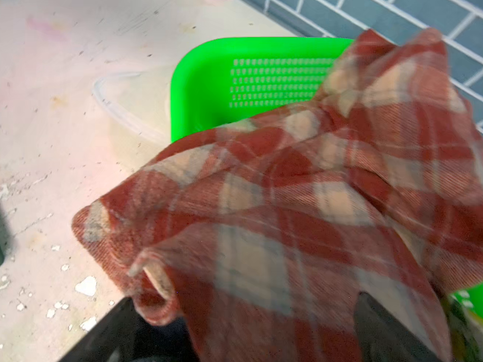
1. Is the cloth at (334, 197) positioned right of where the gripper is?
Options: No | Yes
Yes
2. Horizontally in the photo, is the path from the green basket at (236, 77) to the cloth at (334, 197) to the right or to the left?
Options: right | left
right
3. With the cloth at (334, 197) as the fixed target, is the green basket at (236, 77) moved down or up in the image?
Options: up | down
down
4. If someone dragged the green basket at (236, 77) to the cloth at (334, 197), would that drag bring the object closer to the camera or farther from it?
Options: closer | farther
closer
